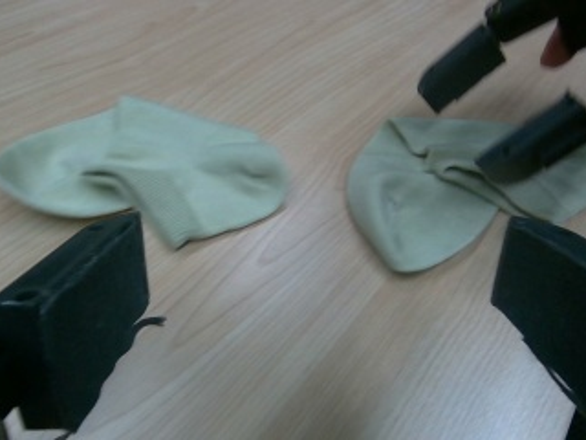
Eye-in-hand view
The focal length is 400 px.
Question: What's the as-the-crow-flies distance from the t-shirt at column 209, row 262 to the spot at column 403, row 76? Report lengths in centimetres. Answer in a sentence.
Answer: I don't see any t-shirt in this image.

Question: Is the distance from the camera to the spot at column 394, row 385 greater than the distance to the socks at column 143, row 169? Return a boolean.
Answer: False

